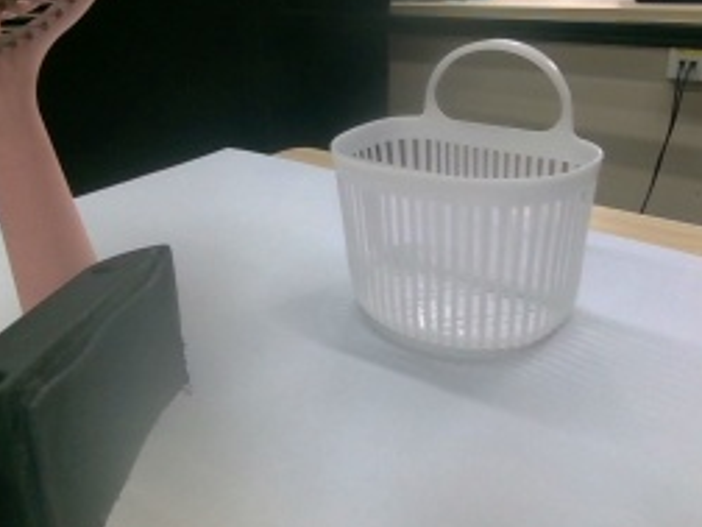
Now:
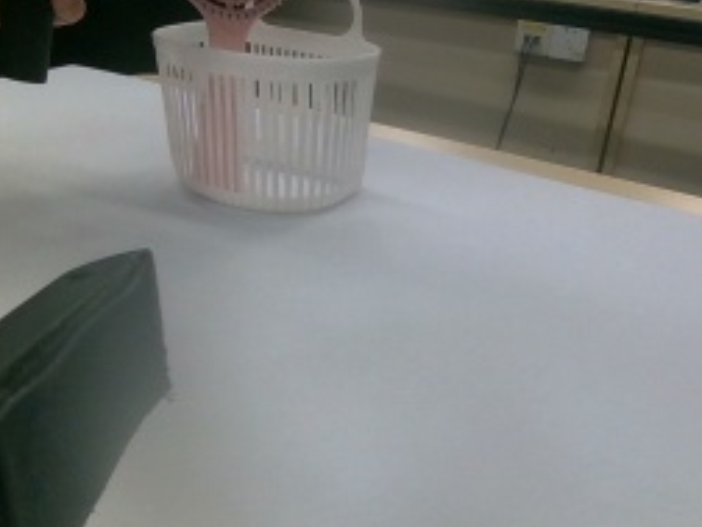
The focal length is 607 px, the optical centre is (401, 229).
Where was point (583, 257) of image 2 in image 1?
out of view
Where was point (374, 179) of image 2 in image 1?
[580, 292]
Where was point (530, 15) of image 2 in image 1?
[684, 38]
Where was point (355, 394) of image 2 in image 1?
out of view
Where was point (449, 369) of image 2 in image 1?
out of view
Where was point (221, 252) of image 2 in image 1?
[425, 420]
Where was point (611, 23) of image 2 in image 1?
out of view
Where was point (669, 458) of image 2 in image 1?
out of view
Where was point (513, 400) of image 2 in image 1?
out of view
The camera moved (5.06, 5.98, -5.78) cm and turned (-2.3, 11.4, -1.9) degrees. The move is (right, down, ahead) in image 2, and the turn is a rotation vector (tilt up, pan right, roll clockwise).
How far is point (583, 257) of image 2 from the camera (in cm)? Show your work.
In image 1: out of view, so can't triangulate
Depth by eye ≈ 34.4 cm
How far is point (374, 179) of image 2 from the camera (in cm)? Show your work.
In image 1: (580, 292)
Lens distortion: small
Without the rotation = (580, 292) rotated by (2.3, -11.4, 1.9) degrees = (452, 269)
Disparity in y = 269 - 179 = 90 px
Pixels from centre = 269 - 229 = 40 px
Depth = (focal length × move down - pixels from centre × move ahead) / disparity = (607 × 5.98 - 40 × (-5.78)) / 90 = (3629.86 - (-231.2)) / 90 = 3861.06 / 90 = 42.9 cm
